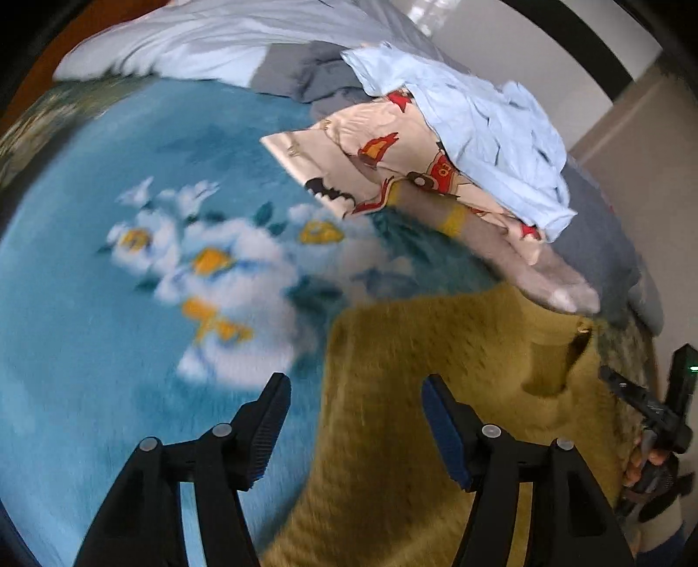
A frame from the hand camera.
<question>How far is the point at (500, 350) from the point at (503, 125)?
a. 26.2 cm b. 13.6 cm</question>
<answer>a.</answer>
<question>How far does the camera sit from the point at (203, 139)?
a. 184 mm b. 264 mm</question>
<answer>a.</answer>
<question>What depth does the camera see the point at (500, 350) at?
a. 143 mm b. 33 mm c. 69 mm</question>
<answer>a.</answer>
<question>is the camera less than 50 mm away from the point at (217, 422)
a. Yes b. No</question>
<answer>b.</answer>
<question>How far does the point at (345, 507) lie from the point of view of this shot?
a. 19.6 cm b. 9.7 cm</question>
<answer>b.</answer>
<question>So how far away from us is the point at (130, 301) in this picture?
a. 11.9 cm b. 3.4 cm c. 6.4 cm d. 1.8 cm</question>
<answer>a.</answer>
